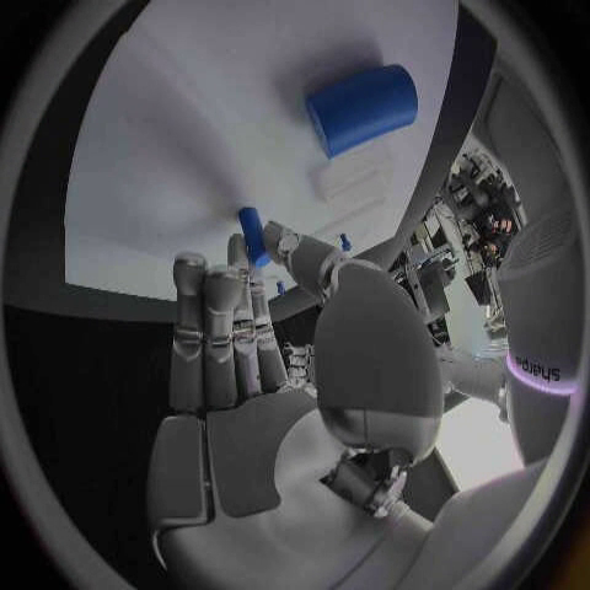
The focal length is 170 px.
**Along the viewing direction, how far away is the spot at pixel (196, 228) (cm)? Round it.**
13 centimetres

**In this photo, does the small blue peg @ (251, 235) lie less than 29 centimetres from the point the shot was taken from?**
yes

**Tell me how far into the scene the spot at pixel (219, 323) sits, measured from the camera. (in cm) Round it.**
8 centimetres

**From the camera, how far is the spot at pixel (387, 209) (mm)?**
211 millimetres

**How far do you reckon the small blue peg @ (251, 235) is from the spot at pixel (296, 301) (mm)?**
460 millimetres

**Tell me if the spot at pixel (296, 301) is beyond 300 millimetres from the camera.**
yes

